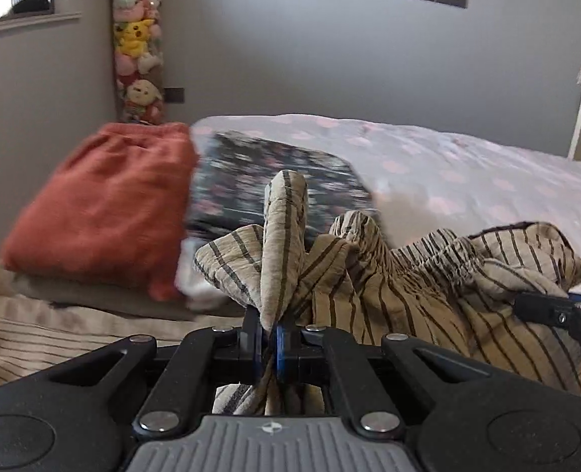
Is it the case that the spot at pixel (398, 42) is closer to the camera than the bed at (495, 167)? Return a boolean. false
Is it the case that the spot at pixel (95, 454) is closer to the camera than the spot at pixel (70, 270)? Return a boolean. true
Is it the case that the spot at pixel (364, 358) is closer to the camera than the spot at pixel (286, 66)? Return a boolean. true
Is it the case that the spot at pixel (378, 137) is closer to the camera than the spot at pixel (56, 61)? Return a boolean. true
how far away is the bed at (495, 167) from the spot at pixel (398, 42) 107.3 centimetres
